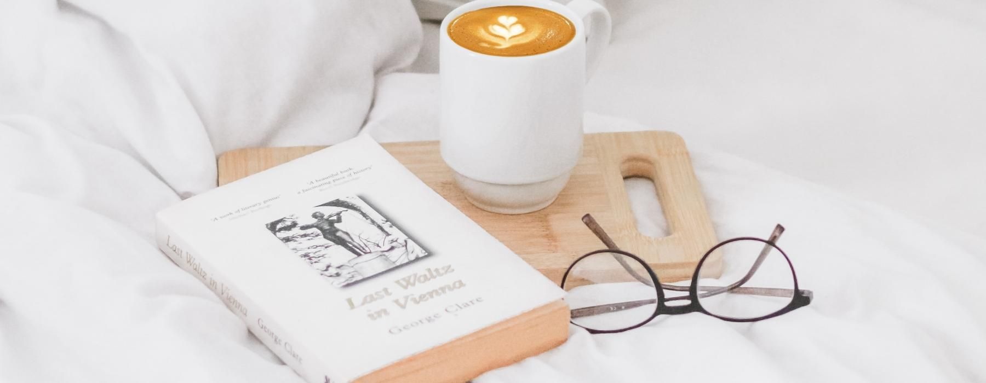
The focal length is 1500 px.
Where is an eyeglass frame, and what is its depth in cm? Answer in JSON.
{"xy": [694, 286], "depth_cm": 80.0}
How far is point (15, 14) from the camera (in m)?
0.915
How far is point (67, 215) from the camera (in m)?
0.791
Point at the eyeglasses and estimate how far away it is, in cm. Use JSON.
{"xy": [709, 289], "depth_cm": 81.4}
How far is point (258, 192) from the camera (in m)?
0.841
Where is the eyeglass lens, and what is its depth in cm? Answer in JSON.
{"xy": [611, 291], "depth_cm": 82.0}
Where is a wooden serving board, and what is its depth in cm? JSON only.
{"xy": [570, 205], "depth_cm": 89.4}
